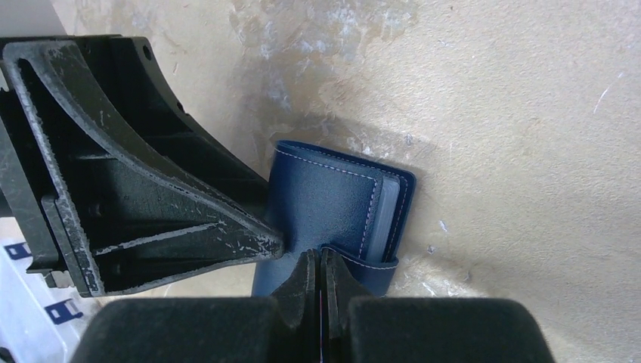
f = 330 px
**Could you estimate how far the pale strip located at (x=388, y=208) is from the camera?
(A) 9.2 centimeters
(B) 14.7 centimeters**
(B)

**Range to the spot at pixel (x=538, y=252)?
(A) 13.5 centimeters
(B) 7.2 centimeters
(C) 25.0 centimeters
(D) 46.5 centimeters**
(A)

**Which is closer to the camera if you compare the spot at pixel (x=574, y=25) and the spot at pixel (x=142, y=311)?
(A) the spot at pixel (x=142, y=311)
(B) the spot at pixel (x=574, y=25)**
(A)

**What depth does the camera see the spot at pixel (x=501, y=19) at?
(A) 19.2 centimeters
(B) 9.3 centimeters
(C) 13.4 centimeters**
(C)

